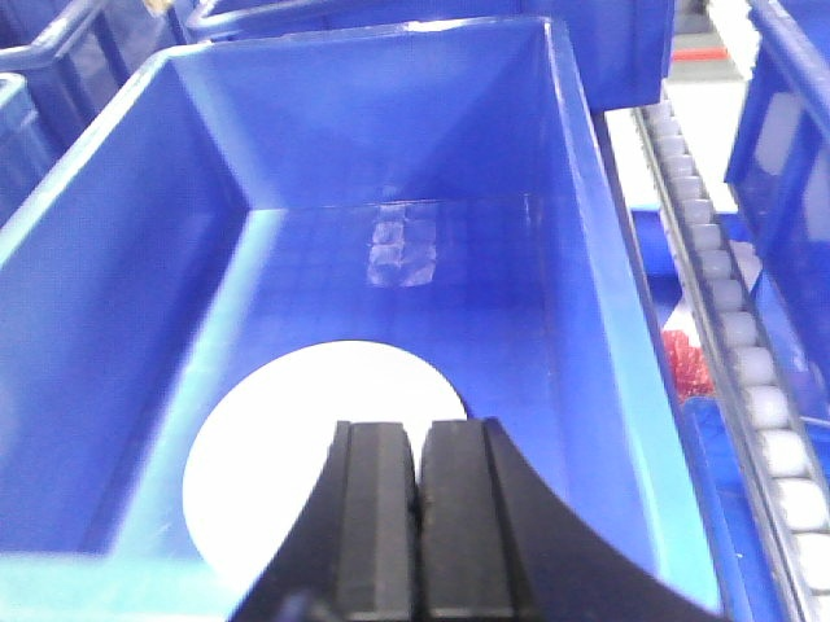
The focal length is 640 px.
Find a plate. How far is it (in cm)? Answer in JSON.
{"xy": [305, 434], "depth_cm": 41.9}
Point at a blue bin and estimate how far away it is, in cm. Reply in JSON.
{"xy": [610, 325], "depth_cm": 28.2}
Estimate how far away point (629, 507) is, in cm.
24.5
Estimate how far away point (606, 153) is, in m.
0.63
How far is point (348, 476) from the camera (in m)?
0.10
